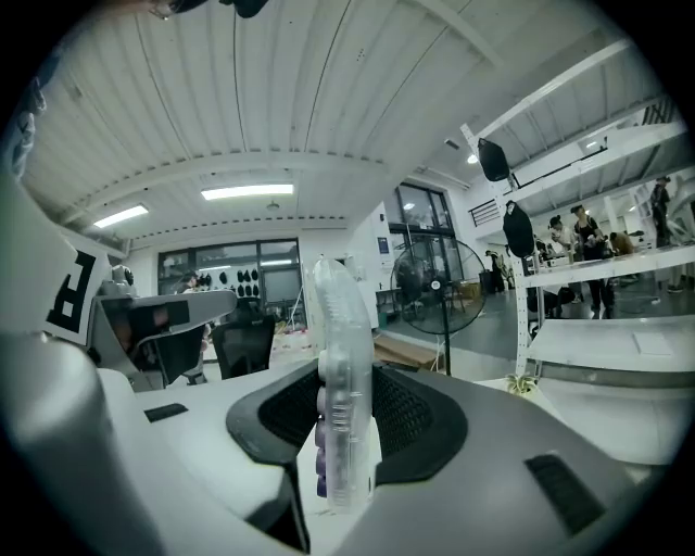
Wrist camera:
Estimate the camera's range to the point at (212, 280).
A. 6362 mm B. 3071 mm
B. 3071 mm
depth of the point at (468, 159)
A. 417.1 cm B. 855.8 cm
A. 417.1 cm
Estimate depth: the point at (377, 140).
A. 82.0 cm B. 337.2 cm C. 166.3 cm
C. 166.3 cm
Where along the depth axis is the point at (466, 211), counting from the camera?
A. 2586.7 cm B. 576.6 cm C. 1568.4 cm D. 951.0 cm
B. 576.6 cm
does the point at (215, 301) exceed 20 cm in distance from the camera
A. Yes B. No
B. No
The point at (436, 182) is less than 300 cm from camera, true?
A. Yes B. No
B. No
